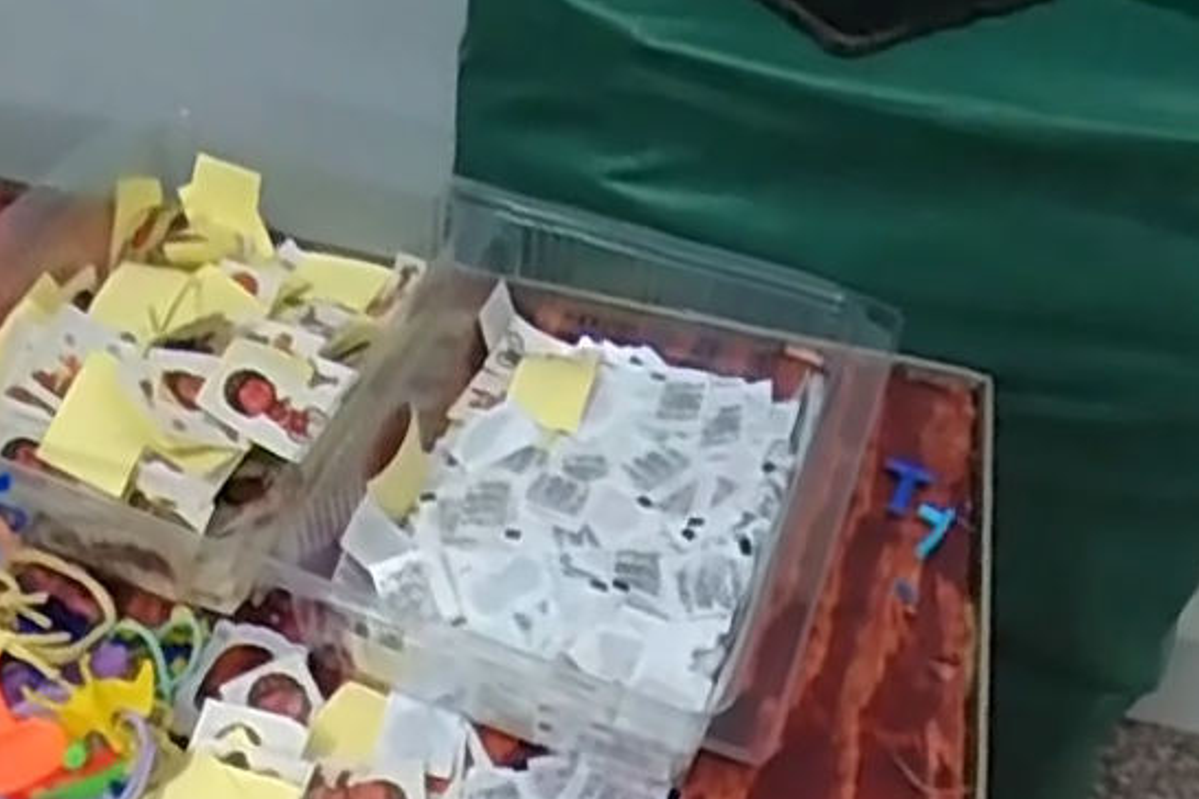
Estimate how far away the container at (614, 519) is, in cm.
48.9
